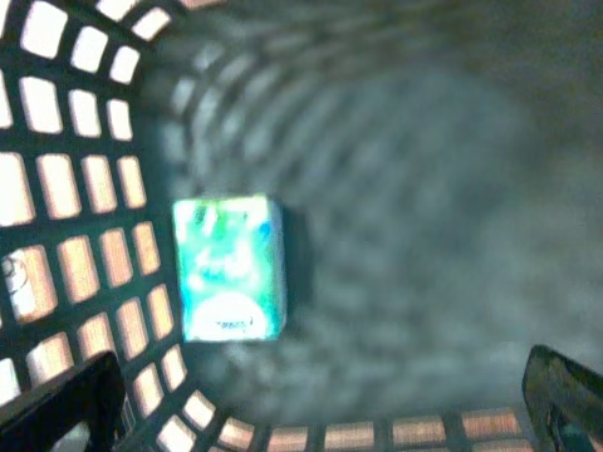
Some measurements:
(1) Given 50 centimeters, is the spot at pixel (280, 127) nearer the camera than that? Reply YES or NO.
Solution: YES
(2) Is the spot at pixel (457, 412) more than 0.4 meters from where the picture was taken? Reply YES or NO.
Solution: NO
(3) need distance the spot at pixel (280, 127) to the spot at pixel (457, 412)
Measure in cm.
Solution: About 18.6 centimeters.
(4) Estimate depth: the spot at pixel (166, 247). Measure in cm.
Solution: Somewhere near 23.0 centimeters.
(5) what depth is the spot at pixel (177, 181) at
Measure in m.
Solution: The camera is 0.237 meters from the spot at pixel (177, 181).
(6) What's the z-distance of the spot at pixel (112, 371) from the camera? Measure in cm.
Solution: Looks like 9.6 centimeters.
